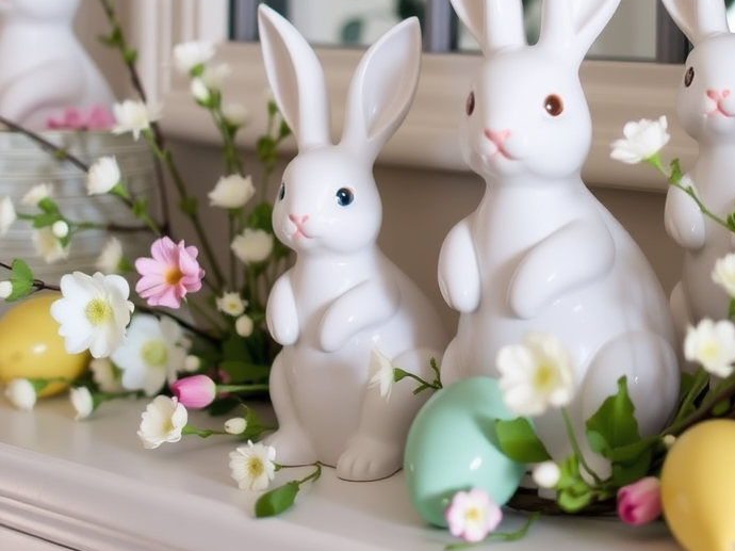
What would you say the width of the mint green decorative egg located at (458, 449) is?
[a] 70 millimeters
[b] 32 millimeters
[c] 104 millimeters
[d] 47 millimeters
d
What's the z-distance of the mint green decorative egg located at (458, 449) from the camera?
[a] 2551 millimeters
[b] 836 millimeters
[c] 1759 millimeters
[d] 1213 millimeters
b
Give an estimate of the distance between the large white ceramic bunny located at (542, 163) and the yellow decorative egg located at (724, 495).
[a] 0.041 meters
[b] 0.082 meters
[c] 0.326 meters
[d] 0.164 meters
d
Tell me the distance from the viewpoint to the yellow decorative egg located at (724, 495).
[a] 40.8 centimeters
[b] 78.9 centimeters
b
